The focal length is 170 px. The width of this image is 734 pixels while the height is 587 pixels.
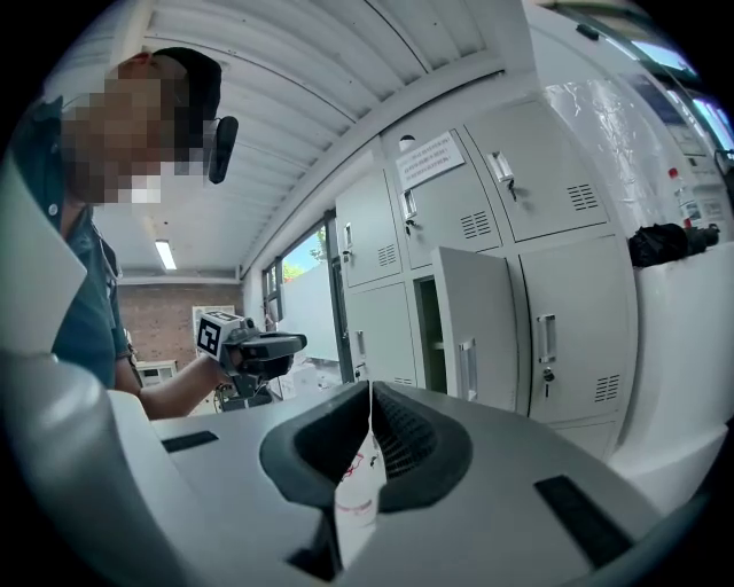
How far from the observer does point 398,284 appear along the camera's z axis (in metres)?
0.571

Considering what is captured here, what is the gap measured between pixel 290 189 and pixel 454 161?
7.148 ft

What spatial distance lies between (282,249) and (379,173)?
2.718 meters

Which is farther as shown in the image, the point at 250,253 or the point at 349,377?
the point at 250,253

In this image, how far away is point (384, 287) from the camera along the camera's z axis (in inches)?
23.94

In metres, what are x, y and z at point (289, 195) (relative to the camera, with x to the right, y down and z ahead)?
(-1.048, -1.296, 1.981)

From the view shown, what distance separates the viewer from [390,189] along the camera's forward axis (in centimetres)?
58.6

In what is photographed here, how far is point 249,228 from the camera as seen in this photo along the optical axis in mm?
2463

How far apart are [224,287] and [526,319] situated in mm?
5024

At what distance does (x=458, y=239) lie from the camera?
44.1cm

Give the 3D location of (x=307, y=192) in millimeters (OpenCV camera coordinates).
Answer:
(-701, -1165, 1752)

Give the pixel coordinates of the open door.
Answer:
[476, 327]

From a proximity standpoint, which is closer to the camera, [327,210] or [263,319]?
[327,210]

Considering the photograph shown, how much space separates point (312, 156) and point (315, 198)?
0.470 meters

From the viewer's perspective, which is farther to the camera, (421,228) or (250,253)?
(250,253)

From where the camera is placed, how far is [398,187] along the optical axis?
56.3 cm

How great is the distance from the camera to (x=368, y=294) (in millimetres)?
657

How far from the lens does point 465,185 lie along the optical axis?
0.417 metres
